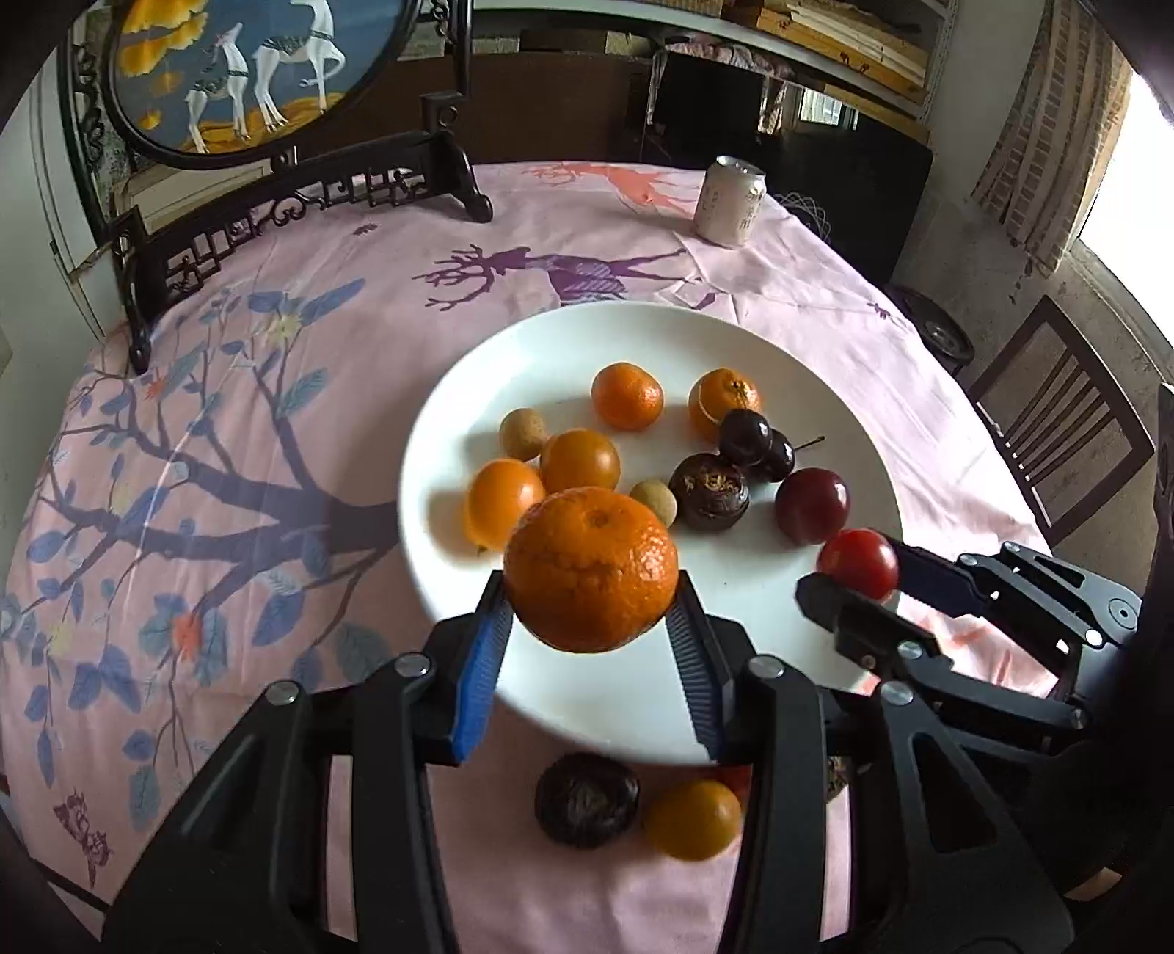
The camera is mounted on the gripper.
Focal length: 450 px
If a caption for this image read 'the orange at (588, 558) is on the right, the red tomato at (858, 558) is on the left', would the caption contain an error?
yes
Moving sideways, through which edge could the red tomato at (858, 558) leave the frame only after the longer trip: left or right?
left
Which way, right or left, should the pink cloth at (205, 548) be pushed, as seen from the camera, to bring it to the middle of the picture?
right
